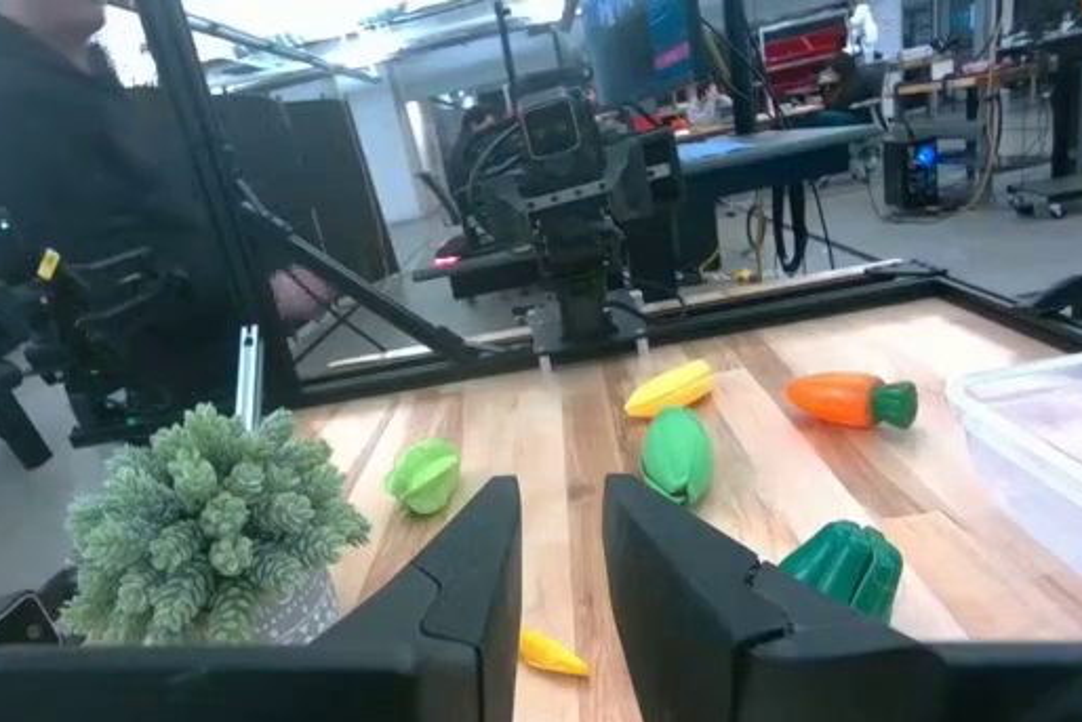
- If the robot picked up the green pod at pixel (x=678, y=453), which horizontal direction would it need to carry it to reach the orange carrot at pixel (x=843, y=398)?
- right
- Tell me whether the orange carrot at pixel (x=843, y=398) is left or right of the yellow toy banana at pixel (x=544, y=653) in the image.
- right
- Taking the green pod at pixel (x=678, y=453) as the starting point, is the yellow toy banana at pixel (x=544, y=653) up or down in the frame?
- down
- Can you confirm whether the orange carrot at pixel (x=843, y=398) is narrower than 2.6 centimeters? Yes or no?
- no
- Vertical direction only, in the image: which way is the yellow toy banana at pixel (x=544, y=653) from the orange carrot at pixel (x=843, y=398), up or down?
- down
